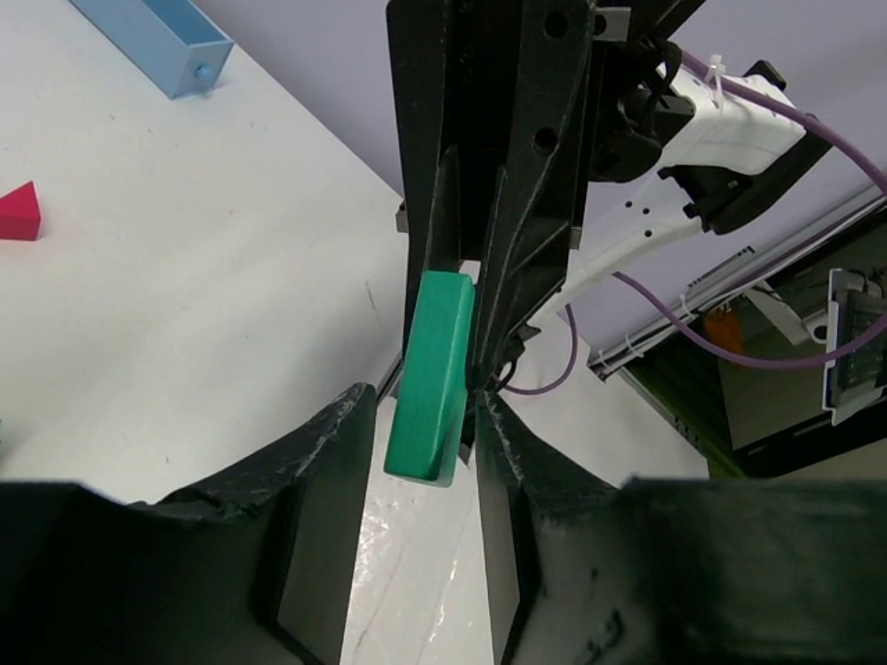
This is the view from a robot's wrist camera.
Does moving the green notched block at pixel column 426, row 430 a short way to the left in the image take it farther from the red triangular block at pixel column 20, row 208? no
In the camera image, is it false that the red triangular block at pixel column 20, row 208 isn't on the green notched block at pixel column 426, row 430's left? yes
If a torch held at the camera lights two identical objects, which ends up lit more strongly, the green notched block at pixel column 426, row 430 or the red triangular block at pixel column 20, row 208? the green notched block
